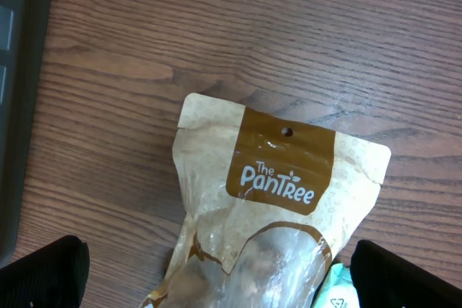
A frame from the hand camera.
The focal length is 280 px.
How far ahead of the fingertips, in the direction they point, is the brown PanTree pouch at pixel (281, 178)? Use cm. 9 cm
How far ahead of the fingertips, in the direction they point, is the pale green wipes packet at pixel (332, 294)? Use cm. 7 cm
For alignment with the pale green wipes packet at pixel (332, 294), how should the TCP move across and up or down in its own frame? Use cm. right by 9 cm, down by 11 cm
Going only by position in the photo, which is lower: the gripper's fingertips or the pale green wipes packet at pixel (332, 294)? the pale green wipes packet at pixel (332, 294)
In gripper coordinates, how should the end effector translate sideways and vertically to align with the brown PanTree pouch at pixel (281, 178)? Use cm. right by 4 cm, down by 2 cm
